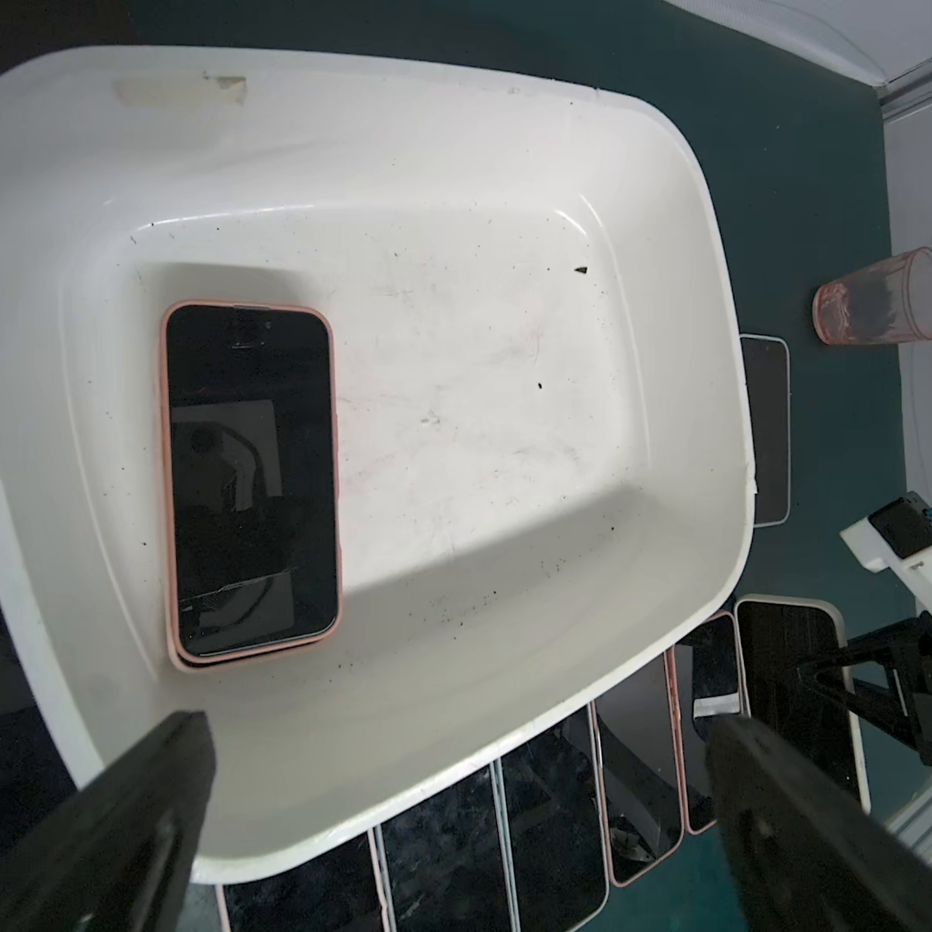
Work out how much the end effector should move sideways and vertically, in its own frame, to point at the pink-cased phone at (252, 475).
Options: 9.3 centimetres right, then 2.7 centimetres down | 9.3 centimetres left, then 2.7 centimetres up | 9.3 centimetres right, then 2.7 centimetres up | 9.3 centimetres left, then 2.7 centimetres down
9.3 centimetres left, then 2.7 centimetres down

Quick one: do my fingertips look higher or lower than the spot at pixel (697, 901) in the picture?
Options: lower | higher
higher

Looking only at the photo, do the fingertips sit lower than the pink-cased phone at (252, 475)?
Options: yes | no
yes

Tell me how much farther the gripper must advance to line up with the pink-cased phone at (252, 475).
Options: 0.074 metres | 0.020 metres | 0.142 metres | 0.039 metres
0.142 metres

